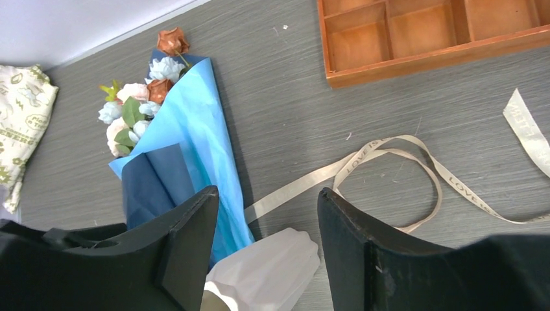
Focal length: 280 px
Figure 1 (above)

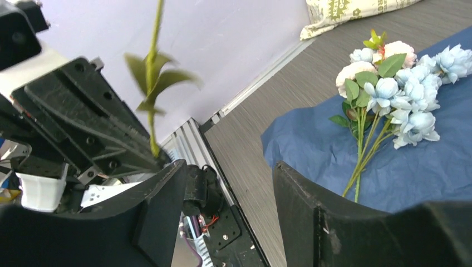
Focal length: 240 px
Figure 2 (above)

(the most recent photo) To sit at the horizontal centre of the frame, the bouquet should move left.
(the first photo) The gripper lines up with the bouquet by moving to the left.
